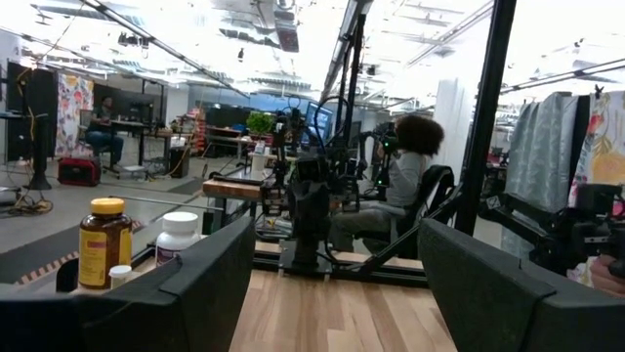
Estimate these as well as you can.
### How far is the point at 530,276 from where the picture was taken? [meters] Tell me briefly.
0.07 m or so.

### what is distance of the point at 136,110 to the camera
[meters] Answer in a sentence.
The depth is 4.83 m.

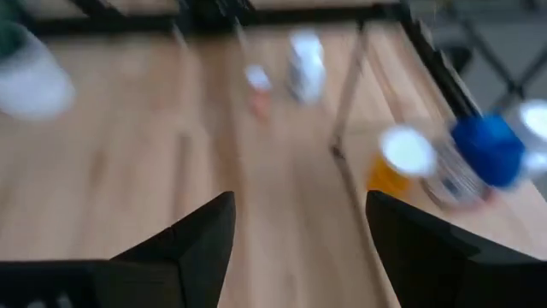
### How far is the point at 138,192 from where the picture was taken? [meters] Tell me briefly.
0.33 m or so.

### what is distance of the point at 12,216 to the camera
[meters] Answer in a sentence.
The depth is 0.30 m.

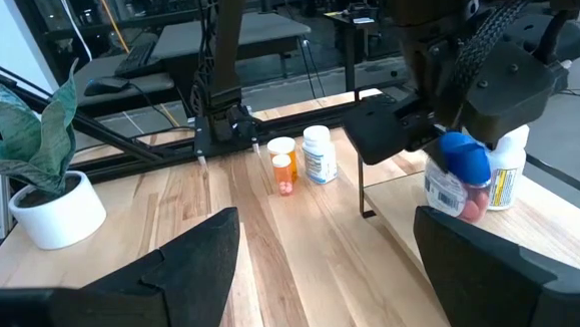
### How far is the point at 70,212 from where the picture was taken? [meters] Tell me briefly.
0.47 m or so.

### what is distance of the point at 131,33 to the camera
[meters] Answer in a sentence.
The depth is 3.20 m.

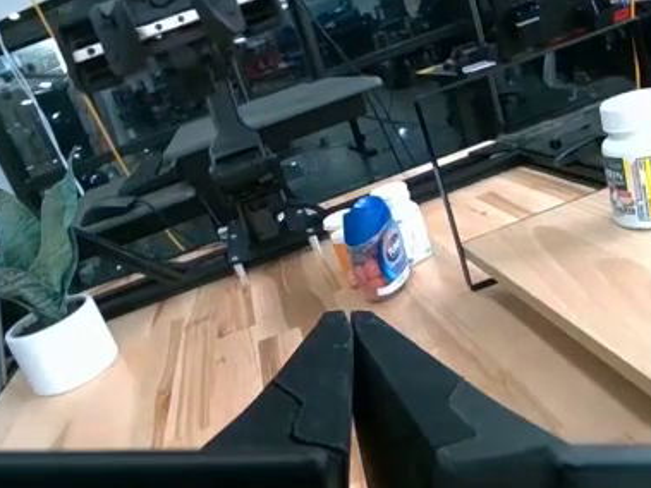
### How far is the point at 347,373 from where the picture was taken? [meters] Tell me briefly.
0.08 m or so.

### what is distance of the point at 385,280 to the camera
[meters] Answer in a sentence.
The depth is 0.55 m.

